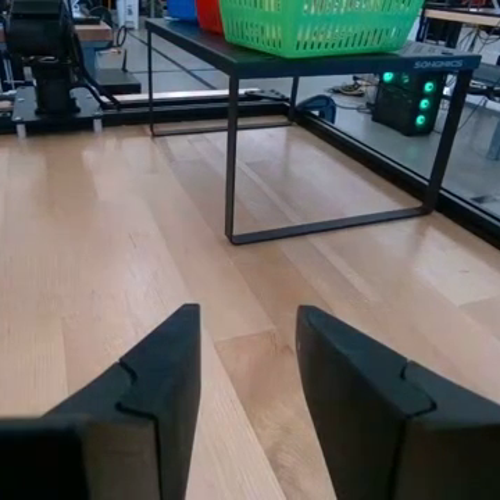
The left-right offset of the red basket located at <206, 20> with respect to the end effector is 2 cm to the left.
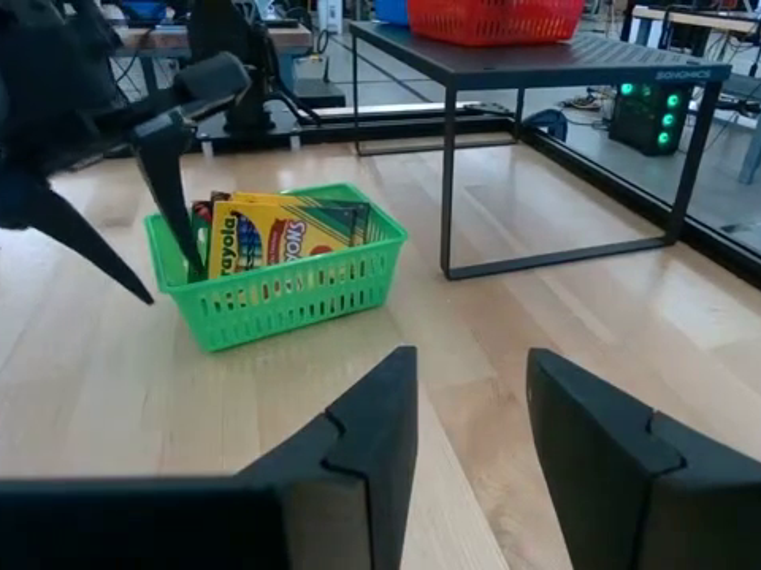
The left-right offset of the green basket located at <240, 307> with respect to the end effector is 13 cm to the left.
